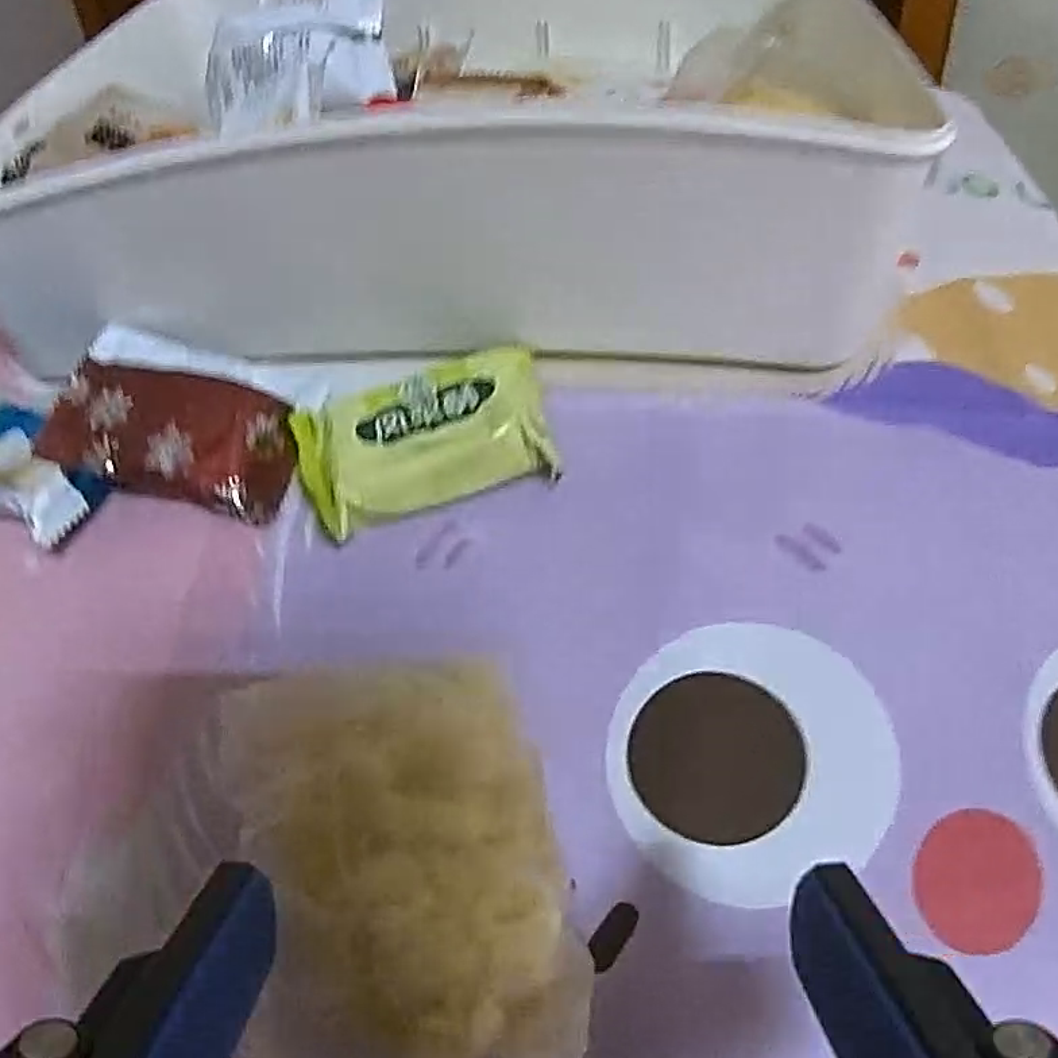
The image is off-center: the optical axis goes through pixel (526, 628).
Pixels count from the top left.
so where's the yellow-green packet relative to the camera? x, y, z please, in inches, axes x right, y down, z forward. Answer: [-0.7, -2.3, 8.1]
